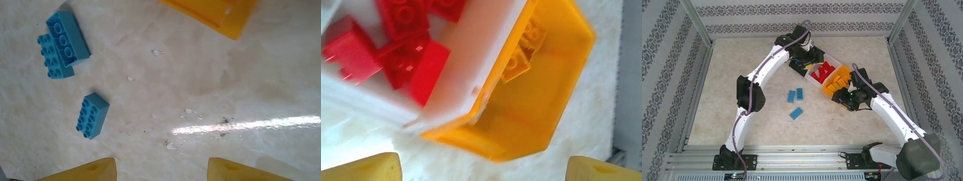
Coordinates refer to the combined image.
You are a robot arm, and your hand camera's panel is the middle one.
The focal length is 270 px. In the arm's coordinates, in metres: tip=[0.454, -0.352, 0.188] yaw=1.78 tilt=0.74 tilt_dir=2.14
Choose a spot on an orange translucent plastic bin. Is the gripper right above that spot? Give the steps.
Orange translucent plastic bin: pixel (541, 108)
Going straight down, the gripper lands at: (370, 90)
Gap right in the image ~ 0.173 m
Gap up in the image ~ -0.049 m
Image right, in the arm's axes = (cos(yaw), sin(yaw)) = (cos(1.78), sin(1.78)) = (-0.208, 0.978)
Image up, in the arm's axes = (-sin(yaw), cos(yaw)) = (-0.978, -0.208)
Move = gap right * image right + gap up * image up = 0.173 * (-0.208, 0.978) + (-0.049) * (-0.978, -0.208) = (0.012, 0.179) m
Goal = tip + move = (0.454, -0.352) + (0.012, 0.179) = (0.466, -0.173) m
Length of the move = sqrt(0.012**2 + 0.179**2) = 0.179 m
Lined up (within 0.02 m)? 0.179 >= 0.02, so no
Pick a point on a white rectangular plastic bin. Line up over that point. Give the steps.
White rectangular plastic bin: pixel (481, 34)
Going straight down, the gripper lands at: (370, 90)
Gap right in the image ~ 0.083 m
Gap up in the image ~ 0.036 m
Image right, in the arm's axes = (cos(yaw), sin(yaw)) = (cos(1.78), sin(1.78)) = (-0.208, 0.978)
Image up, in the arm's axes = (-sin(yaw), cos(yaw)) = (-0.978, -0.208)
Move = gap right * image right + gap up * image up = 0.083 * (-0.208, 0.978) + 0.036 * (-0.978, -0.208) = (-0.052, 0.074) m
Goal = tip + move = (0.454, -0.352) + (-0.052, 0.074) = (0.402, -0.278) m
Length of the move = sqrt((-0.052)**2 + 0.074**2) = 0.090 m
Lined up before moving (within 0.02 m)? 0.090 >= 0.02, so no
